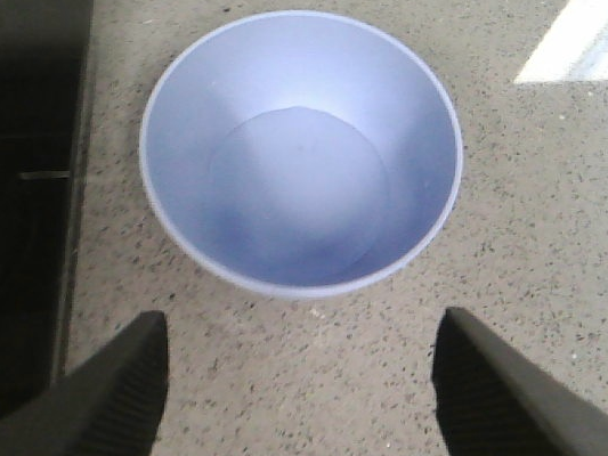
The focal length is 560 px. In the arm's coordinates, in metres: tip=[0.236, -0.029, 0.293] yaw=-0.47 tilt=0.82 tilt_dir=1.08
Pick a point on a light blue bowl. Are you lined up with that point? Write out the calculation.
Light blue bowl: pixel (300, 140)
Going straight down, the gripper lands at: (305, 421)
Offset right in the picture ≈ 0.001 m
Offset up in the picture ≈ 0.153 m
Picture right, in the arm's axes = (cos(yaw), sin(yaw)) = (cos(-0.47), sin(-0.47)) = (0.892, -0.453)
Picture up, in the arm's axes = (-sin(yaw), cos(yaw)) = (0.453, 0.892)
Move = offset right * picture right + offset up * picture up = 0.001 * (0.892, -0.453) + 0.153 * (0.453, 0.892) = (0.070, 0.136) m
Target = tip + move = (0.236, -0.029) + (0.070, 0.136) = (0.306, 0.107) m
Distance to move = sqrt(0.070^2 + 0.136^2) = 0.153 m
Lined up (within 0.02 m)? 0.153 >= 0.02, so no
